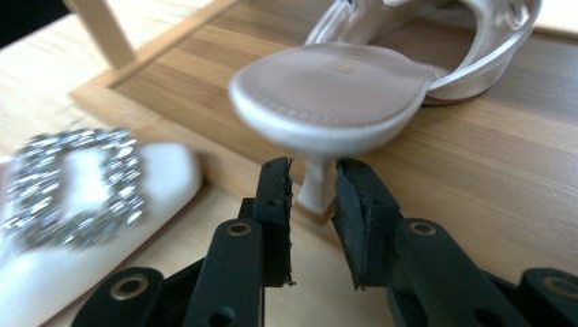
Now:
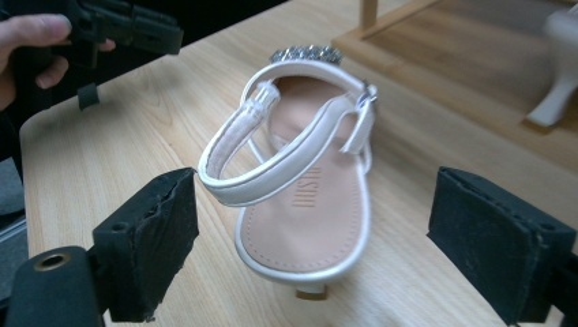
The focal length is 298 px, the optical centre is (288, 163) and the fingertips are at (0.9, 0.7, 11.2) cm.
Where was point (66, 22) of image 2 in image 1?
out of view
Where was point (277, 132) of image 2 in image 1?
out of view
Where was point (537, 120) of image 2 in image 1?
[310, 207]
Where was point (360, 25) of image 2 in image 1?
[110, 65]
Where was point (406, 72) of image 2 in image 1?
[163, 133]
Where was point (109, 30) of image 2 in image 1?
out of view
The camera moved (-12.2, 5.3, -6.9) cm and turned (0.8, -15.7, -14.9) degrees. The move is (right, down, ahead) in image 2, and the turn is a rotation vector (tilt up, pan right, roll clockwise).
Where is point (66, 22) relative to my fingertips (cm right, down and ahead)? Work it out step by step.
Same point in image 1: out of view, so can't triangulate
Depth by eye ≈ 21.4 cm
Right of the camera ≈ -16.2 cm
Down from the camera ≈ -10.3 cm
From the fingertips = (right, down, depth) - fingertips = (-16.2, -10.3, 21.4) - (0.9, 0.7, 11.2) = (-17.1, -11.0, 10.2) cm
Between the fingers? no
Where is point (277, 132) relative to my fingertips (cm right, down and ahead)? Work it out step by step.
Same point in image 1: out of view, so can't triangulate
Depth by eye ≈ 20.0 cm
Right of the camera = (x - centre x) · depth / focal length = (277 - 288) · 20.0 / 298 = -0.7 cm
Down from the camera = (y - centre y) · depth / focal length = (132 - 163) · 20.0 / 298 = -2.1 cm
From the fingertips = (right, down, depth) - fingertips = (-0.7, -2.1, 20.0) - (0.9, 0.7, 11.2) = (-1.6, -2.8, 8.8) cm
Between the fingers? no
